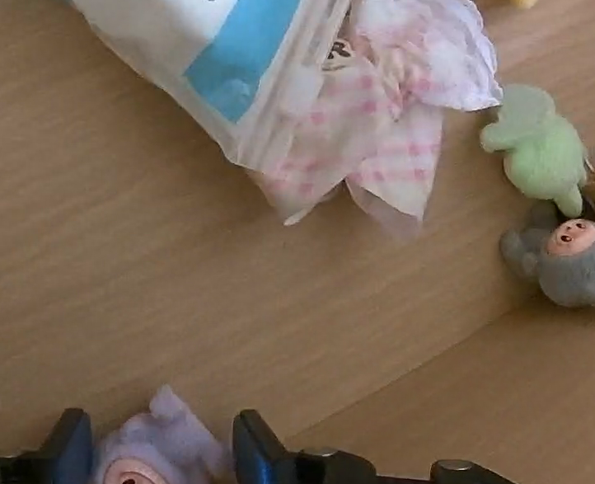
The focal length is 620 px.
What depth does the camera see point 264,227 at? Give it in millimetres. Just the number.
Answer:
155
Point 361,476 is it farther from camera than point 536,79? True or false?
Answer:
false
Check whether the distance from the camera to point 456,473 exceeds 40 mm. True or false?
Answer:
true
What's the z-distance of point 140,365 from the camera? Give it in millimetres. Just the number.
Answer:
150
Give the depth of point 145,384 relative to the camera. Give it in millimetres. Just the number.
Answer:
151
